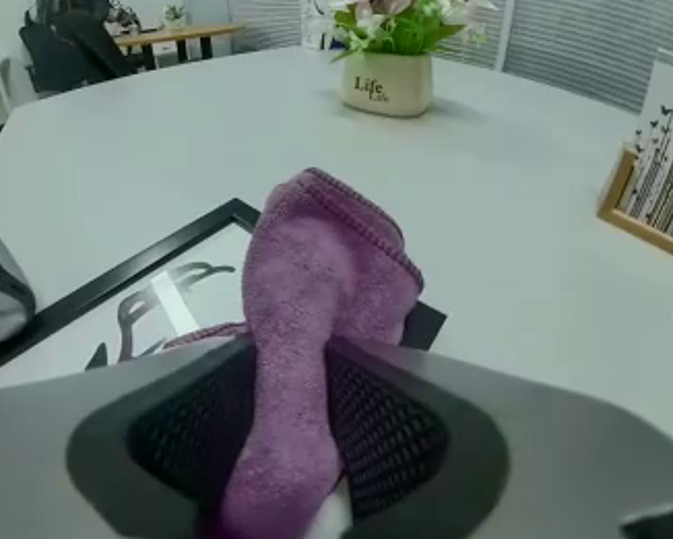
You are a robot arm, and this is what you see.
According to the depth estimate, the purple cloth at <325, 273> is 4.8 inches from the camera.
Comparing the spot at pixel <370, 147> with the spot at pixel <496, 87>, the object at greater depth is the spot at pixel <496, 87>.
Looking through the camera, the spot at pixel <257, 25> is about 74.5 inches away.
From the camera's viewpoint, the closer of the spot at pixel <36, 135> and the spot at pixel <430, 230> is the spot at pixel <430, 230>.
